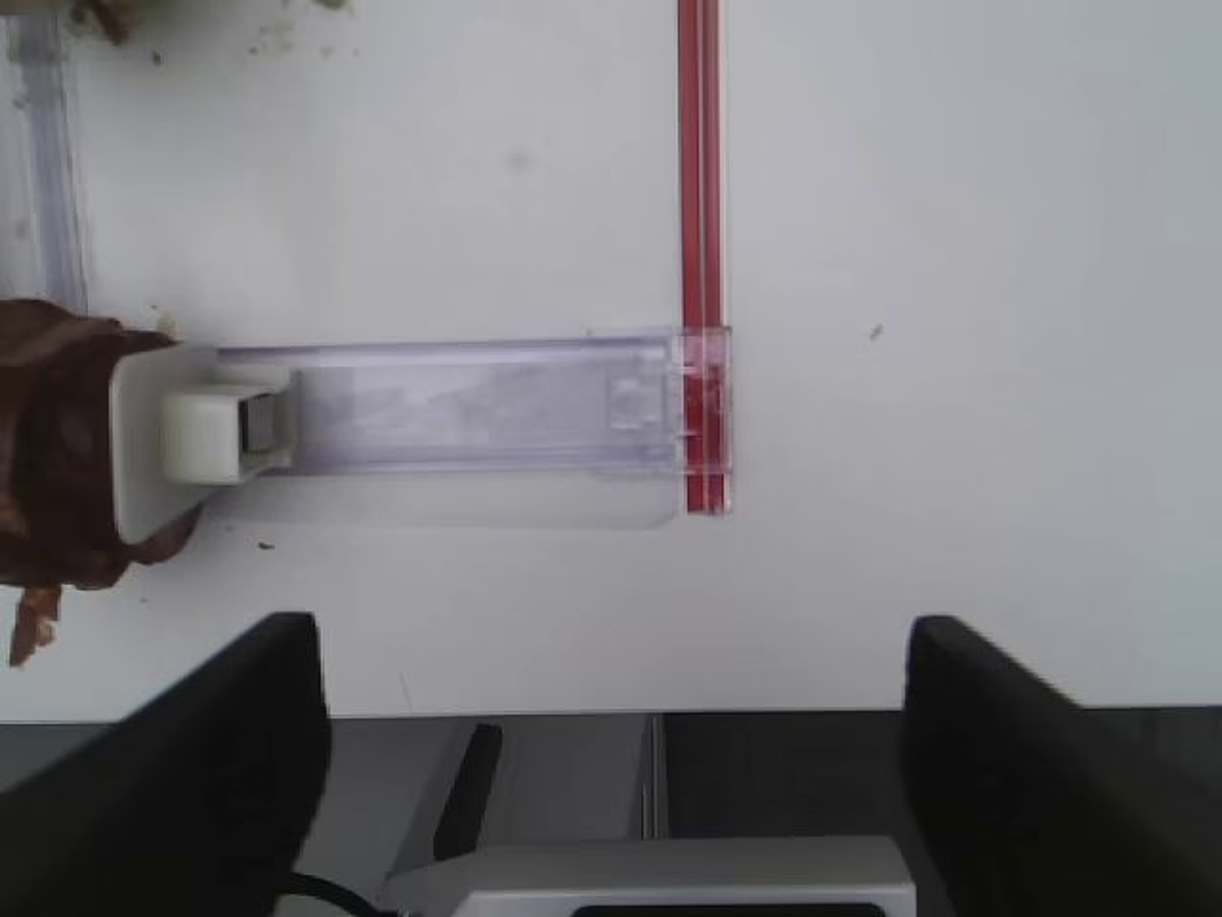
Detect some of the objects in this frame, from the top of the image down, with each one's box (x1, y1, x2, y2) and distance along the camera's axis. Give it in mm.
1. red stick: [678, 0, 727, 514], 235 mm
2. clear plastic holder: [0, 13, 88, 313], 242 mm
3. brown object: [0, 300, 199, 665], 189 mm
4. clear plastic holder: [221, 329, 729, 476], 243 mm
5. white plastic part: [111, 346, 296, 544], 201 mm

